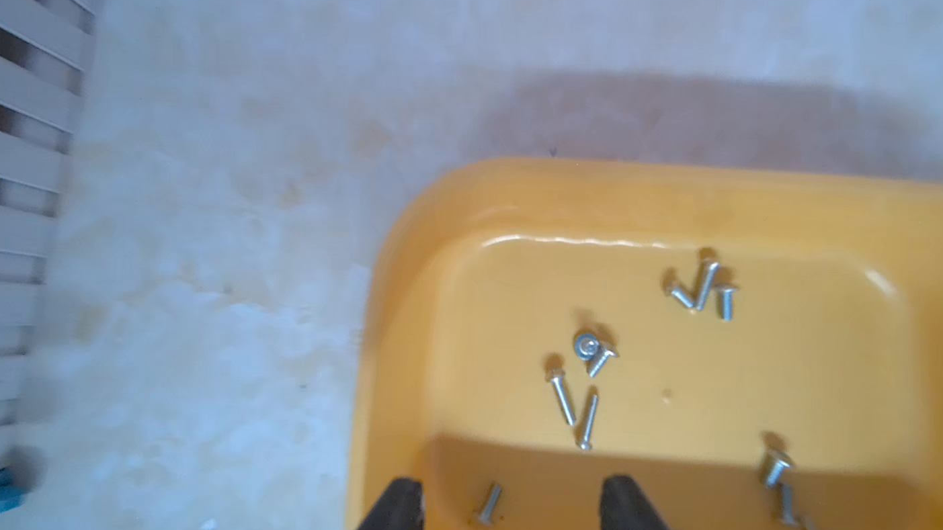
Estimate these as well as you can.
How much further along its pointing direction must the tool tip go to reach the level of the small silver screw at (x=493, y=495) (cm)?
7.2
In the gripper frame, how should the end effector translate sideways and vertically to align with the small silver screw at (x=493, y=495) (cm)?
left 0.5 and down 9.6
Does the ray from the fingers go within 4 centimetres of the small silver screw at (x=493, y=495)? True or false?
False.
